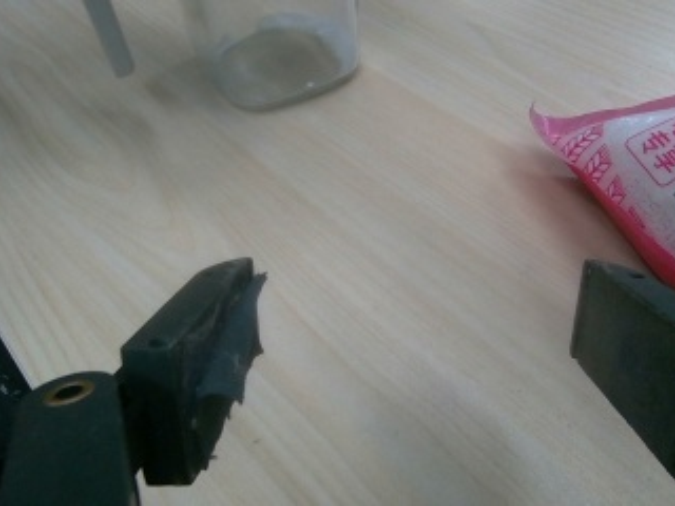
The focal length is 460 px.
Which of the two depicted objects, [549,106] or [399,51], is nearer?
[549,106]

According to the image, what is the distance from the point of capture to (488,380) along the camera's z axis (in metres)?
0.136

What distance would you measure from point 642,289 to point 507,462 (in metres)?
0.069

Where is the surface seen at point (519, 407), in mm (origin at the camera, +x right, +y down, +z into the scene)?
(54, 46, 131)

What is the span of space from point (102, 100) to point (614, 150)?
22.4cm

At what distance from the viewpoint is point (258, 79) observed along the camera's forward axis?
0.229m

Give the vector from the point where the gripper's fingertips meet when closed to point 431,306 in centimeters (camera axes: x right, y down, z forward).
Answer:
(1.4, 1.2, 4.1)

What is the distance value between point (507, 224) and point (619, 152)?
4.5 centimetres

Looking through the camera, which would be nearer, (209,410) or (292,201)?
(209,410)

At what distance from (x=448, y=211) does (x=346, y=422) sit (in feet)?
0.285

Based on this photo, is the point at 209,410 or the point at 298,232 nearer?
the point at 209,410

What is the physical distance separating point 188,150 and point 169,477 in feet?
0.527

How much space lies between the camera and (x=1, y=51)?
0.837ft

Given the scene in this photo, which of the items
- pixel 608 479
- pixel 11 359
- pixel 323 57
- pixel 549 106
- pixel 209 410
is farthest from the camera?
pixel 323 57

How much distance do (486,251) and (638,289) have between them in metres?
0.086

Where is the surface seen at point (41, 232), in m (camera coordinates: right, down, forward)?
(-0.111, -0.008, 0.181)

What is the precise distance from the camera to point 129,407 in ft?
0.207

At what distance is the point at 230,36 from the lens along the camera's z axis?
25.3 centimetres

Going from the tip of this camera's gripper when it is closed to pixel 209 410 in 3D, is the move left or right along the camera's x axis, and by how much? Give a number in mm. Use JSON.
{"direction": "left", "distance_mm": 37}

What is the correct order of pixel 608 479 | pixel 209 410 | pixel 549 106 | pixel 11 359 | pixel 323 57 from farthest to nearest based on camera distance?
pixel 323 57
pixel 549 106
pixel 11 359
pixel 608 479
pixel 209 410

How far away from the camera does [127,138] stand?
20.9 centimetres

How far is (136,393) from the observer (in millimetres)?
63

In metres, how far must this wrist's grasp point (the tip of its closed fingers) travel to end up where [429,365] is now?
0.042

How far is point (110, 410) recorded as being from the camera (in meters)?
0.056

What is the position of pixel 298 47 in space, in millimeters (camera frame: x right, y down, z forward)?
(-20, -108, 243)

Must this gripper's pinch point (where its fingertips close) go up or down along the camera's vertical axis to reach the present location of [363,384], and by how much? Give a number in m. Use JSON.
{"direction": "down", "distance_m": 0.033}

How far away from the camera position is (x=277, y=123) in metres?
0.209
